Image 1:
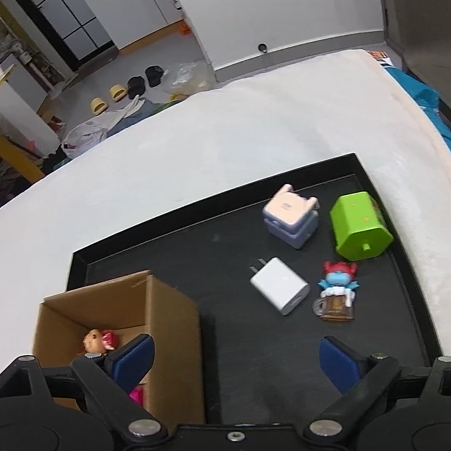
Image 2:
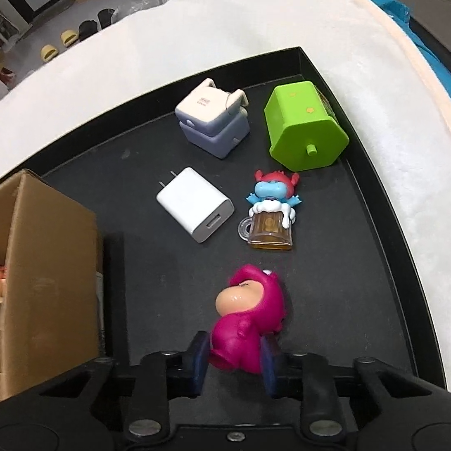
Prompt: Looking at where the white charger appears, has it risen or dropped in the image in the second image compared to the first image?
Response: risen

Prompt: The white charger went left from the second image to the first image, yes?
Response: no

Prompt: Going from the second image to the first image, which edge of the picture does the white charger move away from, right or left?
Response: left

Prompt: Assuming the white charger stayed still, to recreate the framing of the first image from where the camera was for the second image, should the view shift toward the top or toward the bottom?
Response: toward the top

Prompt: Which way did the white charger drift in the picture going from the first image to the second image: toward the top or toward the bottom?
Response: toward the top

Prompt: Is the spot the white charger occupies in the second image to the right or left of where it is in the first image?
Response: left

